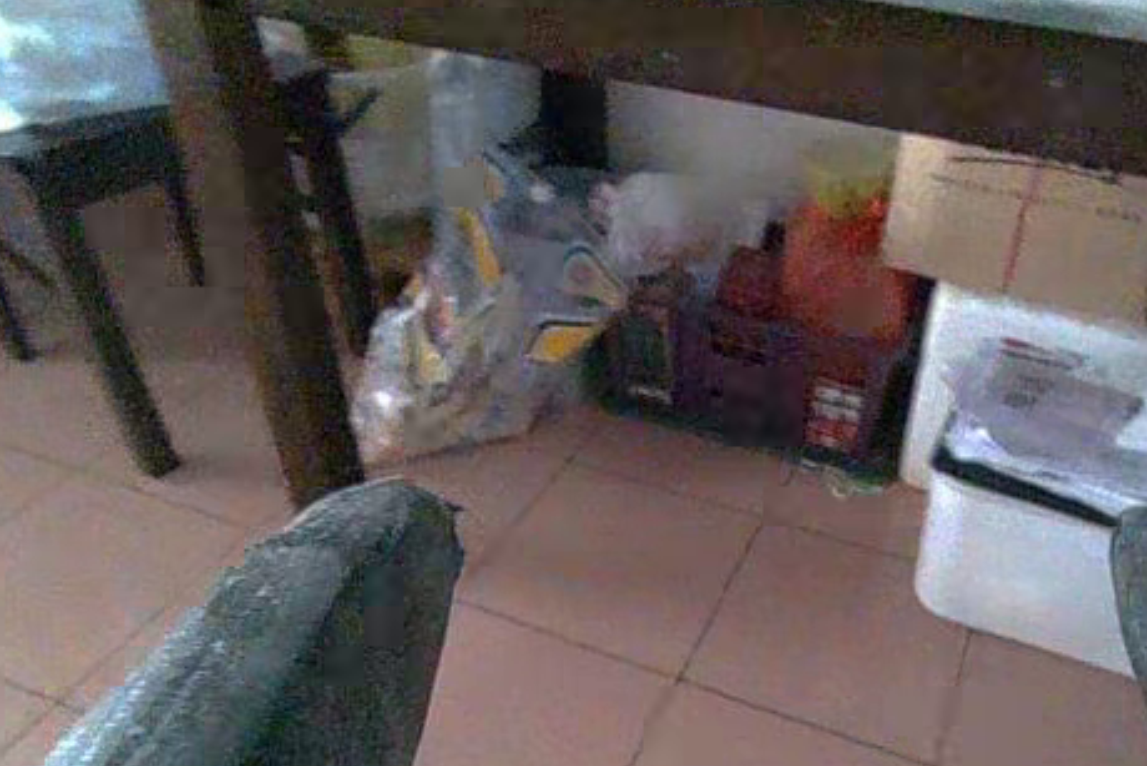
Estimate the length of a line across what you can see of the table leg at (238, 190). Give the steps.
Actual size ≈ 8.9 cm
Edges: (194, 203), (290, 177)
Size in pixels = √((290 - 194)² + (203 - 177)²) = 99 px
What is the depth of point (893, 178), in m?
1.171
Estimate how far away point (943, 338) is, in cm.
118.5
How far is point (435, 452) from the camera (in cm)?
135.1
